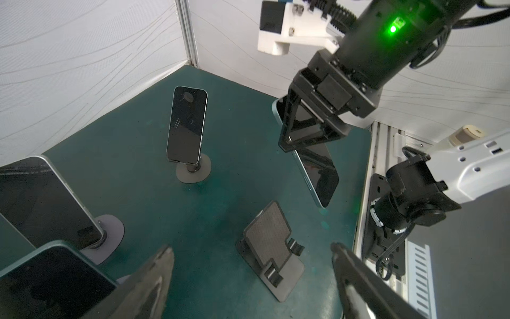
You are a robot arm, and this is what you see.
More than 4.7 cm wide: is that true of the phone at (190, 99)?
Yes.
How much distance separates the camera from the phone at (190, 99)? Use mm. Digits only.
362
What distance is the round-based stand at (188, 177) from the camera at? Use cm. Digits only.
41.2
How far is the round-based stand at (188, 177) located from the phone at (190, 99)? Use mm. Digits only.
165
